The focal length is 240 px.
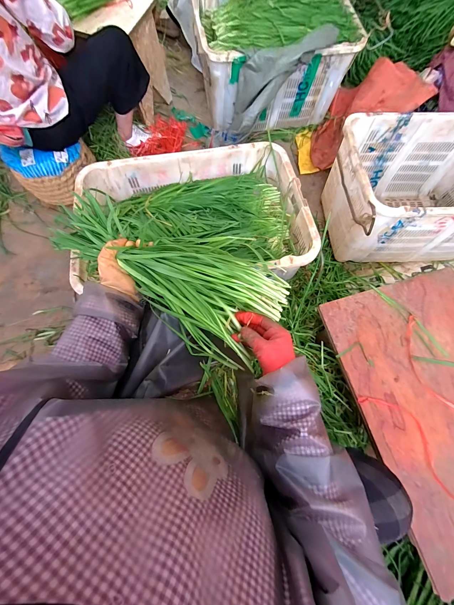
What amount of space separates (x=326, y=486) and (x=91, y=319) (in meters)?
0.42

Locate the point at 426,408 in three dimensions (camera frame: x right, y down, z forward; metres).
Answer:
(0.451, 0.239, 0.546)

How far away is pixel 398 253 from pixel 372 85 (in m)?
0.90

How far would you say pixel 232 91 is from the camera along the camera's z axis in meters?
1.08

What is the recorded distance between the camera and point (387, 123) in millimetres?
952

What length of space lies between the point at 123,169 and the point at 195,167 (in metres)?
0.23

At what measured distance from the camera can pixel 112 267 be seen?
1.442ft

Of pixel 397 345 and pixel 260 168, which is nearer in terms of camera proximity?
pixel 397 345

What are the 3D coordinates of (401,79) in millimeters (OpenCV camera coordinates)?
(847, -1082, 1170)

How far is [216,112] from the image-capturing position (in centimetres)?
116.8

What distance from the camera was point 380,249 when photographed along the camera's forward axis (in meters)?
0.97

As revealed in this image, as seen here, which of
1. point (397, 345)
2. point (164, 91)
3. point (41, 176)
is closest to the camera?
point (397, 345)

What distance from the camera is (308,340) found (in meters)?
0.70

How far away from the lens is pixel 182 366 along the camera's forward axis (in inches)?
18.30

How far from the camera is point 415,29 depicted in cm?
129.8

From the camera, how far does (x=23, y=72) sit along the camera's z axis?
684mm

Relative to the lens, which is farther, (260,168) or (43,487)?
(260,168)

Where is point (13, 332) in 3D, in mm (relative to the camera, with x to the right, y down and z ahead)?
(-846, 118, 955)

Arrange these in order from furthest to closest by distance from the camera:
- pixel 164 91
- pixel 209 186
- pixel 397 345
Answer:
1. pixel 164 91
2. pixel 209 186
3. pixel 397 345

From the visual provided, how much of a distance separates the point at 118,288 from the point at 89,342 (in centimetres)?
10.4

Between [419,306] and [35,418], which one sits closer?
[35,418]

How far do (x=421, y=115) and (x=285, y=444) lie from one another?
50.34 inches

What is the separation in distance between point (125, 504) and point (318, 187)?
141.7 centimetres
